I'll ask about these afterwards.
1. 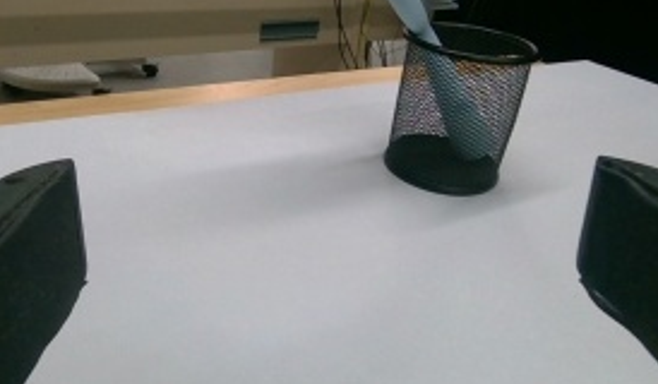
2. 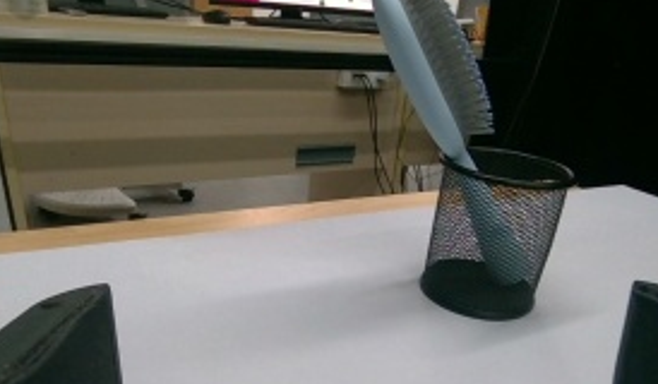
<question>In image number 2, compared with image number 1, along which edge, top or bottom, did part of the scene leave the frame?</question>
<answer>bottom</answer>
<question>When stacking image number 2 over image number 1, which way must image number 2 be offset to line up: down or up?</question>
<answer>up</answer>
